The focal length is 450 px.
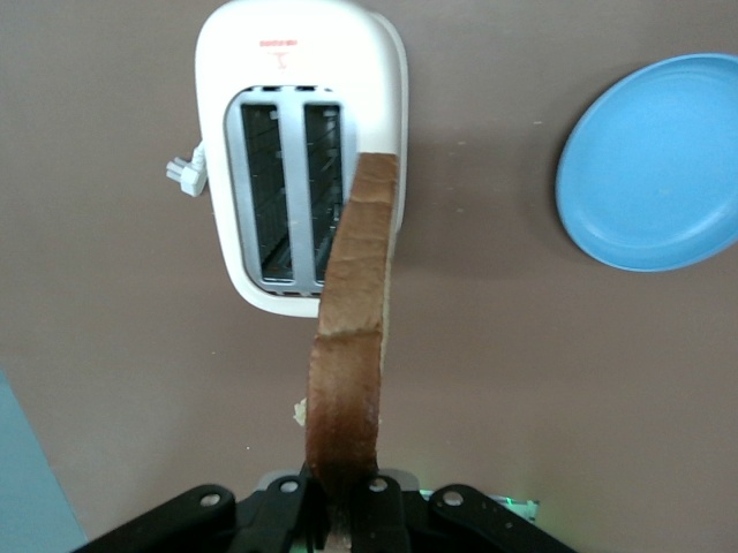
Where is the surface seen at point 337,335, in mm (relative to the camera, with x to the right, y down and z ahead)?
(-10, 15, 124)

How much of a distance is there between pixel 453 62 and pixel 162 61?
0.921 feet

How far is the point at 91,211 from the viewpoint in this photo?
0.51 metres

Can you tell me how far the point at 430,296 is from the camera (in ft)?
1.70

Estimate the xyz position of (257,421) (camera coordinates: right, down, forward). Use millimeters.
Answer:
(-164, 200, 636)

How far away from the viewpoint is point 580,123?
400 mm

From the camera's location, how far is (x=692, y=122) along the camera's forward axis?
0.40 metres

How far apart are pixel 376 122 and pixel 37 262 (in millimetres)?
502

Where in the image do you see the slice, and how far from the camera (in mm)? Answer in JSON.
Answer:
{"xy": [353, 335], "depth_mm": 125}

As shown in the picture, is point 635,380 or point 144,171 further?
point 635,380

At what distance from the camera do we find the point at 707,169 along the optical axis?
1.380 ft

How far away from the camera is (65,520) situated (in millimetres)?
795

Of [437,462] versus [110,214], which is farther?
[437,462]

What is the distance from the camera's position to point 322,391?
0.384 feet

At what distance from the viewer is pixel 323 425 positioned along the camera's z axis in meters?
0.12

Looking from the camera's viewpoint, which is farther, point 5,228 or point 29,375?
point 29,375

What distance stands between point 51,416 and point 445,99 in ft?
2.37

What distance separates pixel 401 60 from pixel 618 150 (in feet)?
0.73
